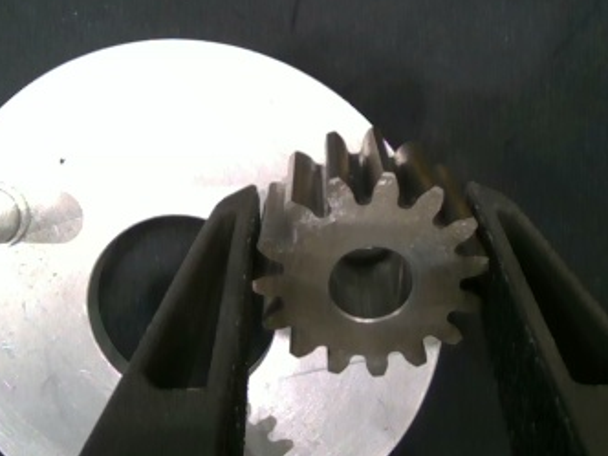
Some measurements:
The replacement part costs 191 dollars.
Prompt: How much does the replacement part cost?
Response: 191 dollars

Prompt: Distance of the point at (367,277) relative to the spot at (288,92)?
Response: 60 millimeters

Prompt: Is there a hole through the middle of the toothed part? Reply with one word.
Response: Yes

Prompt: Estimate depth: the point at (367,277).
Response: 110 millimeters

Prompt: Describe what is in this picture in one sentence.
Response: A metal gear is held between two black gripper fingers above a pale, round metal plate on a dark surface.

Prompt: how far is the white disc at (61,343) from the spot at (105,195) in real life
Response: 44 millimeters

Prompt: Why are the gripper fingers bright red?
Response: They aren't red; they're black.

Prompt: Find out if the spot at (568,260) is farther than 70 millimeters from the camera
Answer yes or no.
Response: Yes

